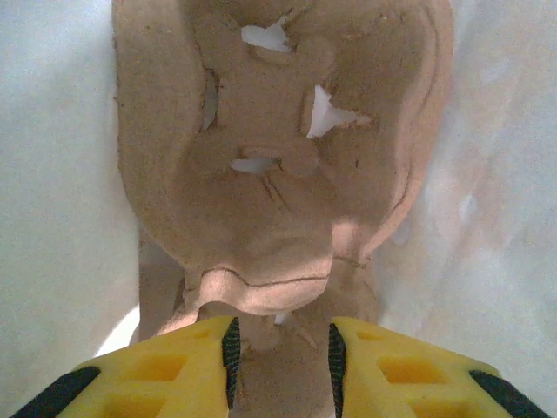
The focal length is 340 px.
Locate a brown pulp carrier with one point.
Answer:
[278, 174]

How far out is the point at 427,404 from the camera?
0.056 meters

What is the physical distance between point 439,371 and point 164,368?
54mm

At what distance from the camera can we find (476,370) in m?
0.062

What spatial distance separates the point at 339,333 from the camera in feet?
0.258

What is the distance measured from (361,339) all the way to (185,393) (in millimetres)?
39

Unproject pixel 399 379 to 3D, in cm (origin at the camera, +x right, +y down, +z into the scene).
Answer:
(2.5, 3.6, 7.0)

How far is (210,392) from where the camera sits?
0.063 m

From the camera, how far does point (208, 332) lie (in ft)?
0.258

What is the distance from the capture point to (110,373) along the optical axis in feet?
0.202

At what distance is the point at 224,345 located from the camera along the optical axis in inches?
2.97

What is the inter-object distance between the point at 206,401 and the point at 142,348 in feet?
0.063

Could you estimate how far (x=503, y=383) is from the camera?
0.187 ft

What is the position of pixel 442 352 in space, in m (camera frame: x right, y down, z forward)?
(0.033, 0.029, 0.068)

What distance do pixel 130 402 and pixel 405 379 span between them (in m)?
0.053
